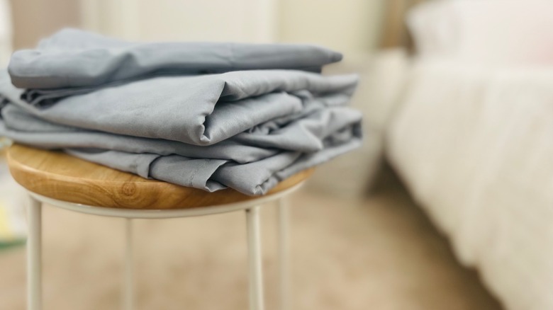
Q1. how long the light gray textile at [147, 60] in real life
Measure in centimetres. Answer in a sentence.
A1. The estimate for the length of the light gray textile at [147, 60] is 36.4 centimetres.

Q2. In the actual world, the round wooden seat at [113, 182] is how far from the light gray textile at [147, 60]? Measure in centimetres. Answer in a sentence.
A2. The light gray textile at [147, 60] lies at a distance from the round wooden seat at [113, 182] of about 15.6 centimetres.

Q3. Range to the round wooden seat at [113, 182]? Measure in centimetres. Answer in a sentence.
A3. Looking through the camera, the round wooden seat at [113, 182] is about 60.2 centimetres away.

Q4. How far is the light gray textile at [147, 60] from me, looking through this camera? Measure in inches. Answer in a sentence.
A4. The light gray textile at [147, 60] has a depth from the camera of 26.9 inches.

